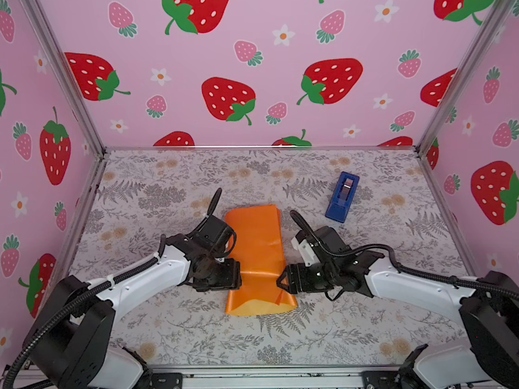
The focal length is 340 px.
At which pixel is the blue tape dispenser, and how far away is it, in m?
(338, 208), 0.997 m
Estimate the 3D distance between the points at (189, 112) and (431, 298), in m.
0.900
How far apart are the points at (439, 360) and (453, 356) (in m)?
0.041
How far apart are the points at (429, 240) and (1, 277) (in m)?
1.130
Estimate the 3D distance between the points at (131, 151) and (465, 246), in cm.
115.6
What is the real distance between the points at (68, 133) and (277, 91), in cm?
67.9
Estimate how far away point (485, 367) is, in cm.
47.0
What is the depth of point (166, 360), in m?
0.799
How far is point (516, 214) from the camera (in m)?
0.845
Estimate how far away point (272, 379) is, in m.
0.780
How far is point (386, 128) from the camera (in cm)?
121.6
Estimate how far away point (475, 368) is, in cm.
51.1
